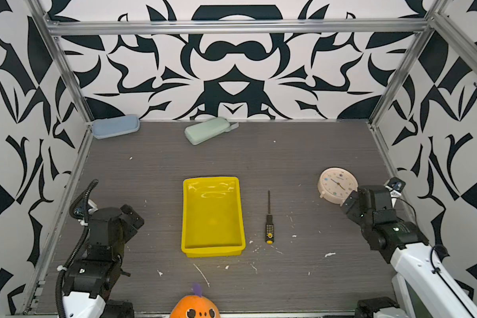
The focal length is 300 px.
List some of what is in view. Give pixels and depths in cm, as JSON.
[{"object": "black yellow screwdriver", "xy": [269, 227], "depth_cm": 91.3}, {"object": "yellow plastic bin", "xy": [212, 226], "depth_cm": 93.8}, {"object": "blue-grey rectangular case", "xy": [108, 127], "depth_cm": 119.0}, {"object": "mint green rectangular case", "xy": [196, 134], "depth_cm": 116.4}]
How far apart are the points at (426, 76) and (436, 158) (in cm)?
27.0
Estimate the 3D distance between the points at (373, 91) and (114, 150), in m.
1.04
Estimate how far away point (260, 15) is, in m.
0.95
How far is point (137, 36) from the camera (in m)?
1.00
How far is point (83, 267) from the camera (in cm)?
54.8
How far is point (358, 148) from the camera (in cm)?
117.5
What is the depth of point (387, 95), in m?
1.16
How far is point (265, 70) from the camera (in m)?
1.10
